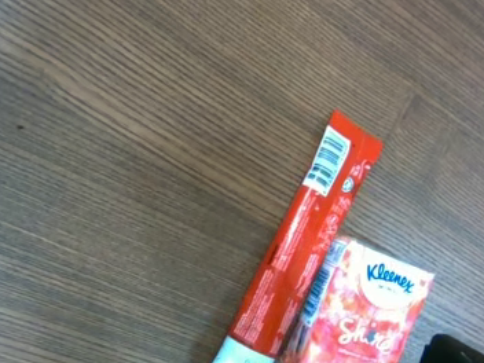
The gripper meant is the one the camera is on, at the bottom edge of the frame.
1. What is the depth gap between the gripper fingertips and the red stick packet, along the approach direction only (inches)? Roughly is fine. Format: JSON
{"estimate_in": 5}
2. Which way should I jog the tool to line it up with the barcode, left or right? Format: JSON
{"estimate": "right"}
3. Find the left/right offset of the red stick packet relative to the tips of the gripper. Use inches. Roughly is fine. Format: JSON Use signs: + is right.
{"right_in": 2}
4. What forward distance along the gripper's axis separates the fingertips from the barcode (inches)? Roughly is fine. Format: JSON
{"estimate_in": 5}
